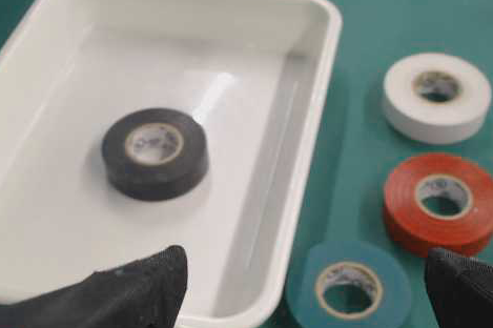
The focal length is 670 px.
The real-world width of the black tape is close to 64mm.
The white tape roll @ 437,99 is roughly 74mm across.
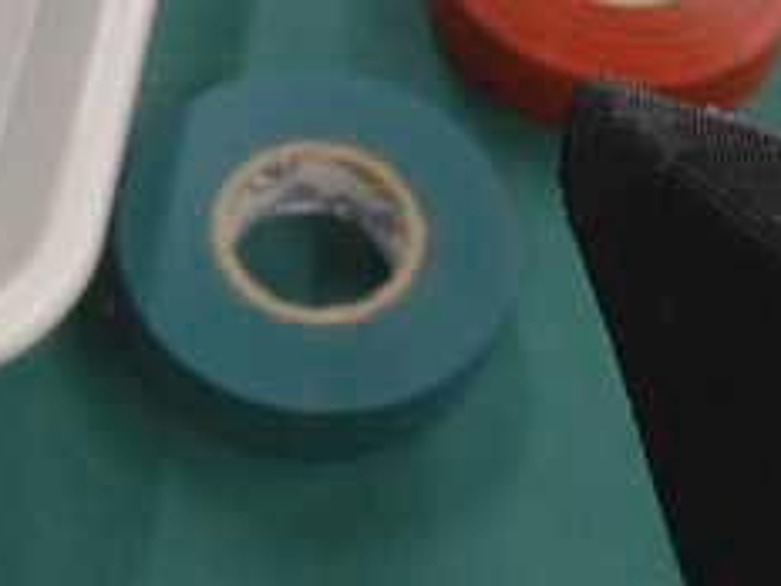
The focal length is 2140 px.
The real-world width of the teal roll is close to 68mm.
